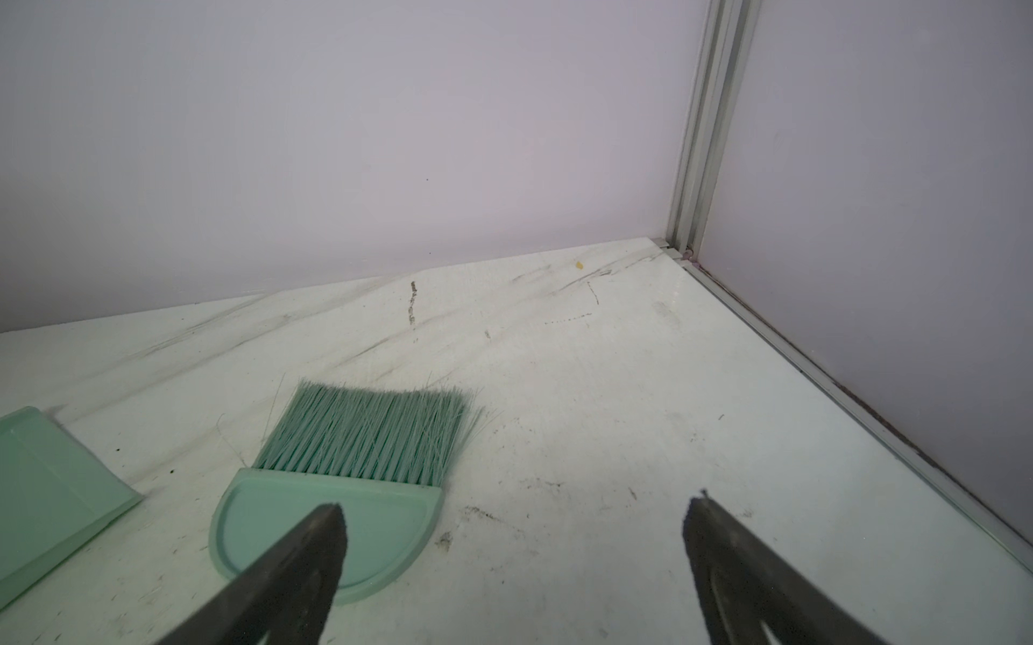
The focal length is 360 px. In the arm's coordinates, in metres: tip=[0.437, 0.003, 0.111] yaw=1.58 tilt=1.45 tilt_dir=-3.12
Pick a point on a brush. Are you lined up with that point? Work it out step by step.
Brush: at (358, 446)
Spot straight below the gripper: below the picture
Gap right in the picture ≈ -0.100 m
Gap up in the picture ≈ 0.097 m
Picture right, in the arm's axes = (cos(yaw), sin(yaw)) = (cos(1.58), sin(1.58)) = (-0.009, 1.000)
Picture up, in the arm's axes = (-sin(yaw), cos(yaw)) = (-1.000, -0.009)
Move = gap right · picture right + gap up · picture up = -0.100 · (-0.009, 1.000) + 0.097 · (-1.000, -0.009) = (-0.096, -0.101) m
Target = tip + move = (0.437, 0.003) + (-0.096, -0.101) = (0.341, -0.098) m
Distance to move = √((-0.096)² + (-0.101)²) = 0.139 m
Lined up (within 0.02 m)? 0.139 ≥ 0.02, so no
